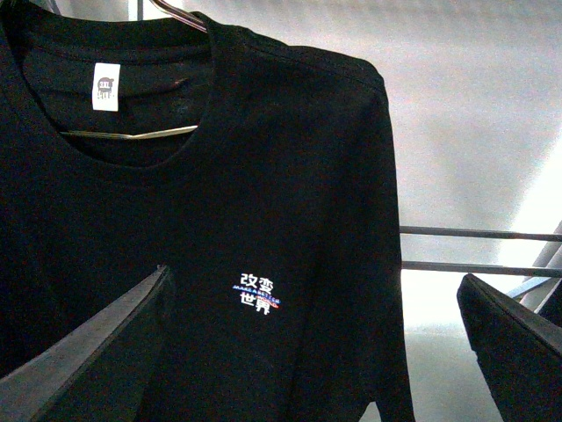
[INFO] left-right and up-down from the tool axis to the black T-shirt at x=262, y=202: 2 centimeters to the left, then 6 centimeters down
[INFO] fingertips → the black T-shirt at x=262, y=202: 18 centimeters
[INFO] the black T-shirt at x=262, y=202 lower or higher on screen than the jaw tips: higher
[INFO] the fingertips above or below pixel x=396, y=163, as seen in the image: below
